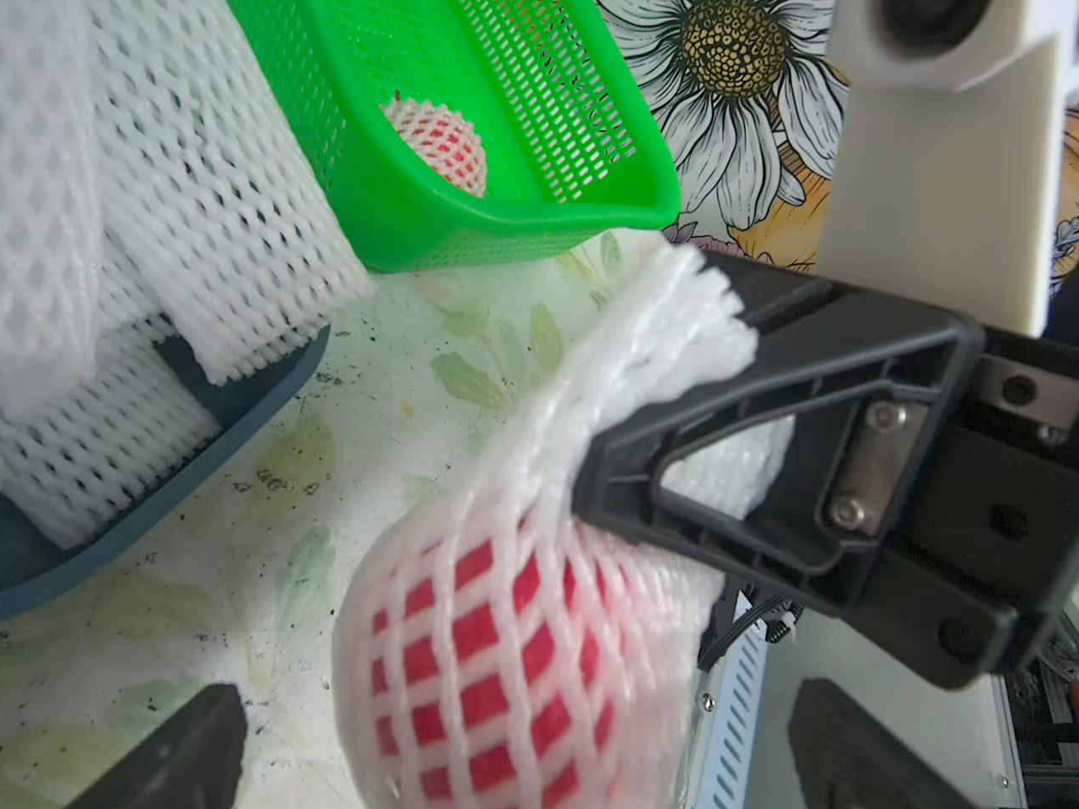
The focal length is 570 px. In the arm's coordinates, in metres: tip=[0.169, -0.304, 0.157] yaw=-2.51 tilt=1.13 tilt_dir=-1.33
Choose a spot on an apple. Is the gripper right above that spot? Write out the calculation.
Apple: pixel (485, 643)
Spot straight below the gripper: (526, 717)
Error right in the picture ≈ -0.014 m
Error up in the picture ≈ 0.009 m
Picture right, in the arm's axes = (cos(yaw), sin(yaw)) = (cos(-2.51), sin(-2.51)) = (-0.807, -0.590)
Picture up, in the arm's axes = (-sin(yaw), cos(yaw)) = (0.590, -0.807)
Move = error right · picture right + error up · picture up = -0.014 · (-0.807, -0.590) + 0.009 · (0.590, -0.807) = (0.017, 0.001) m
Goal = tip + move = (0.169, -0.304) + (0.017, 0.001) = (0.186, -0.303) m
Distance to move = √(0.017² + 0.001²) = 0.017 m
Lined up (within 0.02 m)? 0.017 < 0.02, so yes
